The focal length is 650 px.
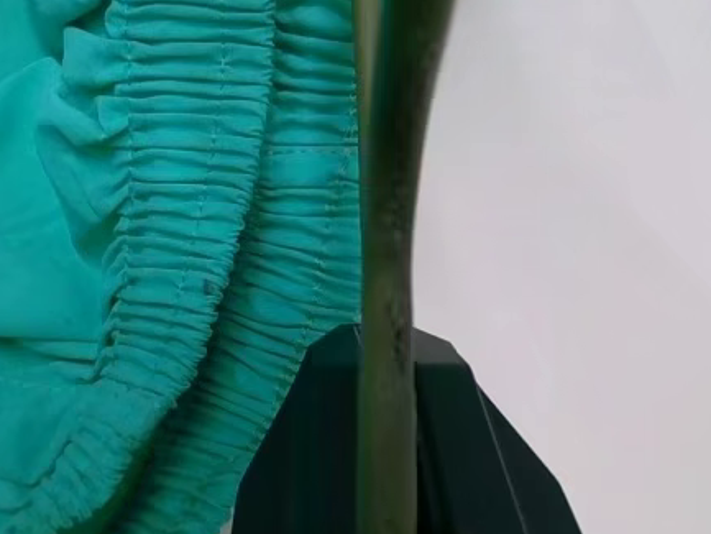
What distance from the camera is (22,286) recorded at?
4.11 inches

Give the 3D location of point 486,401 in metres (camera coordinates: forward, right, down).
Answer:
(0.072, 0.014, 0.015)

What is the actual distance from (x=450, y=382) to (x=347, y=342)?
13 millimetres

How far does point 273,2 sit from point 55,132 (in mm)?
42

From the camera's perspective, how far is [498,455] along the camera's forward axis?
2.63 inches

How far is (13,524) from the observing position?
9.0 centimetres

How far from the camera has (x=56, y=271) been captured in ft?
0.345

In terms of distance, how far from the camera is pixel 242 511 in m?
0.062

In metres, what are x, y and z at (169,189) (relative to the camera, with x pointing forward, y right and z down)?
(0.097, -0.028, -0.012)

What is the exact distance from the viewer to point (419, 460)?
0.215 feet

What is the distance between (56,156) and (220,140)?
0.030 metres

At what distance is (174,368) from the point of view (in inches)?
3.68

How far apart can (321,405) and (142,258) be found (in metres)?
0.043

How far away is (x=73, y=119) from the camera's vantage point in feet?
0.331

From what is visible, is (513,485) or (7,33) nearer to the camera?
(513,485)

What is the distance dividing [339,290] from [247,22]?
4.2cm

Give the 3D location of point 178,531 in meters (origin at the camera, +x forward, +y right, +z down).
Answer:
(0.091, -0.026, 0.038)

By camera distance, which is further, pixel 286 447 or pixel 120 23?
pixel 120 23

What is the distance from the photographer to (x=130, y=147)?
3.84 inches
